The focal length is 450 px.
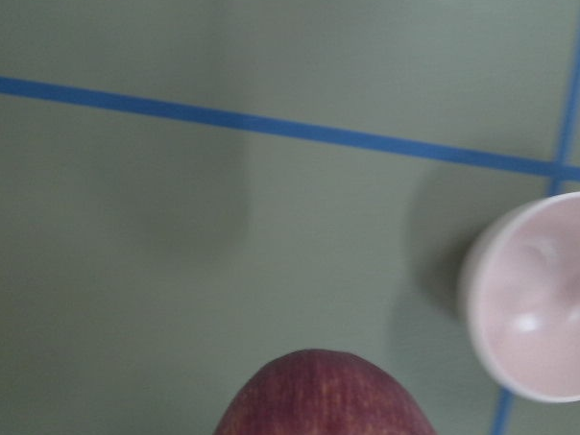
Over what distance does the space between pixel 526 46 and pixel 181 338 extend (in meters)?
0.297

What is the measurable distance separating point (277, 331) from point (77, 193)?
156mm

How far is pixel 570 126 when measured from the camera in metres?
0.300

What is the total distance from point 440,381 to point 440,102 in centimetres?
19.1

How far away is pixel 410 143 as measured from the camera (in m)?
0.292

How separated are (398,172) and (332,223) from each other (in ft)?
0.180

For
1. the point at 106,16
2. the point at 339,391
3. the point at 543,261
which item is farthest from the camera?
the point at 543,261

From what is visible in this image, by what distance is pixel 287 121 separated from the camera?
0.284 metres

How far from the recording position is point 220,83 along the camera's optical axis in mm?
279

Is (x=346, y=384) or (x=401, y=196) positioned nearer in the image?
(x=346, y=384)

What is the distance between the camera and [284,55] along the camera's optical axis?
0.280 metres

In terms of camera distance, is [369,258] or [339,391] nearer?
[339,391]

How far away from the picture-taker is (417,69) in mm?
288

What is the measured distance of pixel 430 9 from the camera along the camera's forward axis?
0.285m

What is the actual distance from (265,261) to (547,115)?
21.2cm

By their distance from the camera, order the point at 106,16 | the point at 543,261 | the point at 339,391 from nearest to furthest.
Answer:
the point at 339,391 → the point at 106,16 → the point at 543,261

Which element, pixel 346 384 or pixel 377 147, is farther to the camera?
pixel 377 147

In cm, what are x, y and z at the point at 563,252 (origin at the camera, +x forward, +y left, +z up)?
(29.1, -17.9, -2.3)

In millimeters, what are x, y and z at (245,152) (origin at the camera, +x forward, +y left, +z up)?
(285, 29, 42)

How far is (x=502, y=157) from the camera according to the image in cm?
29.8

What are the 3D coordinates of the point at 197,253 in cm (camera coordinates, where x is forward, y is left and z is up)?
(28.9, 6.0, -2.4)

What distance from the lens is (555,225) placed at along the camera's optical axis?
0.907 feet

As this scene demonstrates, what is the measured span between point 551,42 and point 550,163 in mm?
79
